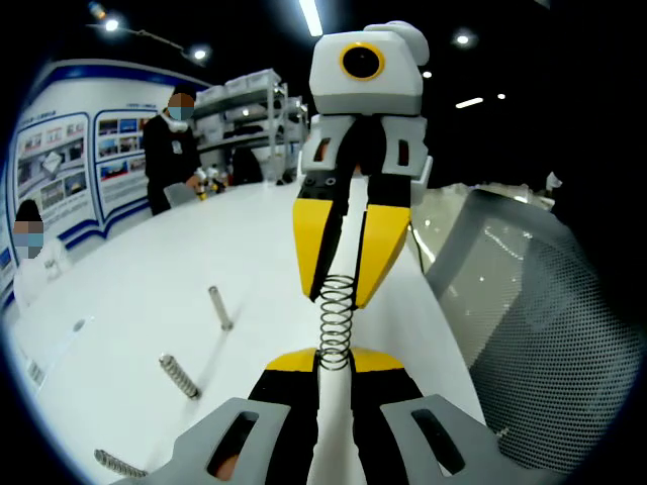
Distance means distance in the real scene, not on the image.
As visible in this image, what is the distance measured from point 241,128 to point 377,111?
2.467 m

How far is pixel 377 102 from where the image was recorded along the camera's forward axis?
0.117 meters

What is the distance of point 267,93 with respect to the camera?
1.928 metres

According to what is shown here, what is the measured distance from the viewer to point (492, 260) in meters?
0.216

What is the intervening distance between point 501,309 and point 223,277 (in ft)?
1.339

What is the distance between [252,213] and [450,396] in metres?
0.741

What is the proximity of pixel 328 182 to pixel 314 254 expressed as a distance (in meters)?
0.041

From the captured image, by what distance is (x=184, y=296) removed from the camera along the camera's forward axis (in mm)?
282

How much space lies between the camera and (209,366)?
173 millimetres

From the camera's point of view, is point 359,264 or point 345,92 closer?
point 359,264

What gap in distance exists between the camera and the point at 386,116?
12.7 cm

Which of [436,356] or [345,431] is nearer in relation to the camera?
[345,431]

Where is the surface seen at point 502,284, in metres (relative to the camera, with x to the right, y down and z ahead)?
(0.206, 0.043, 0.189)

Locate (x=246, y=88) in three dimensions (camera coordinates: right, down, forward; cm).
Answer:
(-94.2, -182.9, 182.7)

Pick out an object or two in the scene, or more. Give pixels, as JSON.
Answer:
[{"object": "spring", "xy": [336, 321]}]

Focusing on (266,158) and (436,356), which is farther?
(266,158)

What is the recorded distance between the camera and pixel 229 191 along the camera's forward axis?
4.497ft

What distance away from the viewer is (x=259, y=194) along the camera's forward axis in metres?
1.088
